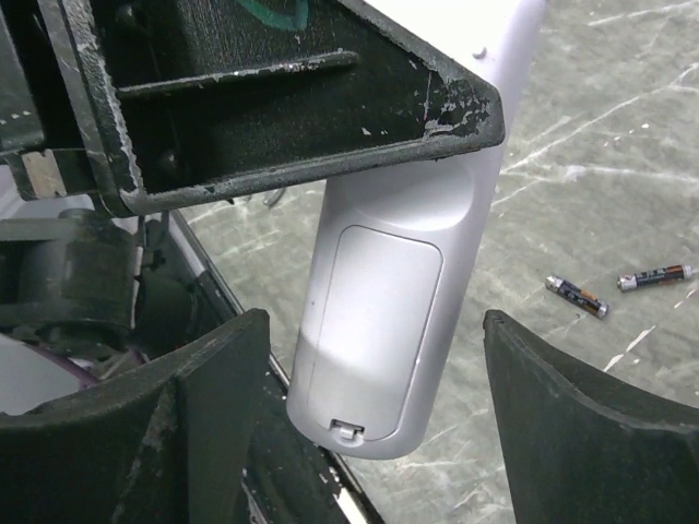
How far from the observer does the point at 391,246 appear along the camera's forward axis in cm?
12.0

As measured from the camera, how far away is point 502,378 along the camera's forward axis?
0.115 m

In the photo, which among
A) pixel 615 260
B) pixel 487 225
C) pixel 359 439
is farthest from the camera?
pixel 487 225

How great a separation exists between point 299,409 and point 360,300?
0.135 feet

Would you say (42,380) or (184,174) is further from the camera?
(42,380)

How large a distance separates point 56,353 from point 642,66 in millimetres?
457

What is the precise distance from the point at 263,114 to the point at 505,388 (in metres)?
0.086

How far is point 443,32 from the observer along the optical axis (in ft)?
0.350

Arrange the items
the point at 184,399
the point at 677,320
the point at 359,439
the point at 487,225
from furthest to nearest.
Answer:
the point at 487,225
the point at 677,320
the point at 359,439
the point at 184,399

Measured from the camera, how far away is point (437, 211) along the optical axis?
0.116 m

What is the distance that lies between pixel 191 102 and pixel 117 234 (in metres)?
0.248

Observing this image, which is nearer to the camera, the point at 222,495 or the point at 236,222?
the point at 222,495

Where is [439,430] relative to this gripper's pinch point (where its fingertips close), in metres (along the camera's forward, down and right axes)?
(0.168, 0.097, 0.054)

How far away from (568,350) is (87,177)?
0.290m

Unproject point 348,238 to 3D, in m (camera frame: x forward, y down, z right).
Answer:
(0.123, -0.006, 0.000)

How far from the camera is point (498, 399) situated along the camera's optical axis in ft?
0.398

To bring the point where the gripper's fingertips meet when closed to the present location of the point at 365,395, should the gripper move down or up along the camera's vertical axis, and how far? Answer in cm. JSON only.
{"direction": "down", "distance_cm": 1.9}

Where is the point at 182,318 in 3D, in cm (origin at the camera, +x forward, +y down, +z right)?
(39.4, 4.5, -13.3)

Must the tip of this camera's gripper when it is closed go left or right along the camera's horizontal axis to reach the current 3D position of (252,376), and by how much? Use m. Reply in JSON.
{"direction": "left", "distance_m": 0.034}

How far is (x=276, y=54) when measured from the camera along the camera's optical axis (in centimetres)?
10.4

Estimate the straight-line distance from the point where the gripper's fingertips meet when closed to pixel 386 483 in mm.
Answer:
218

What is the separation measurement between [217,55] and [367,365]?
8.3 centimetres

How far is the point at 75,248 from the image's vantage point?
0.989ft

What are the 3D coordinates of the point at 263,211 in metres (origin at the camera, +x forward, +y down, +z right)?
(0.429, -0.045, -0.075)

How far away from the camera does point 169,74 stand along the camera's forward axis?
0.348ft

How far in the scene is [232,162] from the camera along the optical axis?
0.357 ft
